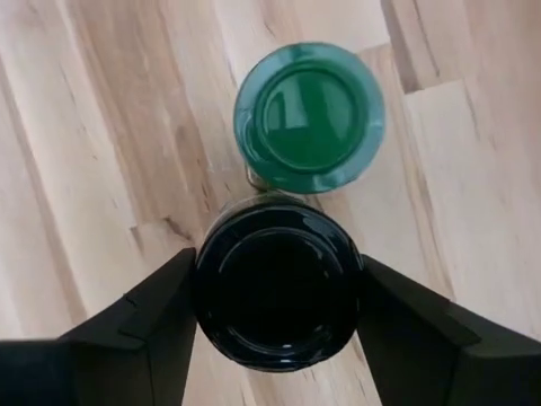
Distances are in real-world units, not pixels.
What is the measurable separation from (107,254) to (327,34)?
0.18 meters

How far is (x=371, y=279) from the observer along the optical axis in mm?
91

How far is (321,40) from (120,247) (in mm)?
171

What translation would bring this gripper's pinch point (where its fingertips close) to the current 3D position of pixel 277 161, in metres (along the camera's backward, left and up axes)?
(-0.001, 0.000, 0.031)

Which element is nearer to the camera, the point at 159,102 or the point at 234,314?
the point at 234,314

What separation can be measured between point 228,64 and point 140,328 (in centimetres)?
18.2

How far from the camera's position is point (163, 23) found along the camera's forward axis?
20.8 centimetres

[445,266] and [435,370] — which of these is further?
[445,266]

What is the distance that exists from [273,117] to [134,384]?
0.08m

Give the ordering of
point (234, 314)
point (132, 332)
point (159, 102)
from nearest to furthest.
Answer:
point (132, 332) → point (234, 314) → point (159, 102)

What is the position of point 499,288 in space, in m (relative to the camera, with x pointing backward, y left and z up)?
(-0.227, -0.136, -0.051)

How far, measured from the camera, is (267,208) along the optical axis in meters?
0.09

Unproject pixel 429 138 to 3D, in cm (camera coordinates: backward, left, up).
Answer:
(-21.8, -9.1, 3.7)

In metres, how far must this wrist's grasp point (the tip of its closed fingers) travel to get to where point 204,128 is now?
0.13

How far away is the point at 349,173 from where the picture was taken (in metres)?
0.11

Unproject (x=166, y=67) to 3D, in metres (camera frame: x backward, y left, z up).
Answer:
(-0.210, 0.061, 0.080)

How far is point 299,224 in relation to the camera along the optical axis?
0.09 metres

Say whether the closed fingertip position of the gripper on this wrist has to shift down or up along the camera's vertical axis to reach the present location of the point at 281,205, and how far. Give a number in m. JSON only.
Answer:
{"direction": "up", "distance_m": 0.018}

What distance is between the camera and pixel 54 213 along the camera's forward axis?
0.22 m

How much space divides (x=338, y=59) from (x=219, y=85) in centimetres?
11.8

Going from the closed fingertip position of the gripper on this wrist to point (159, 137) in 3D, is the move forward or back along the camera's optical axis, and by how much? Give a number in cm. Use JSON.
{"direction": "forward", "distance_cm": 10.4}

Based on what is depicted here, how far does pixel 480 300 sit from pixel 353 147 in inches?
6.74

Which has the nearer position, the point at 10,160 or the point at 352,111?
the point at 352,111

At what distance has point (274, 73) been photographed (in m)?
0.11

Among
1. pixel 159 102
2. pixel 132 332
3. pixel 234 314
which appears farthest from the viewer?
pixel 159 102

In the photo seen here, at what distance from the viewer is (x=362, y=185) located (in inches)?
8.65

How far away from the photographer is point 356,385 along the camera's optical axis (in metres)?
0.23
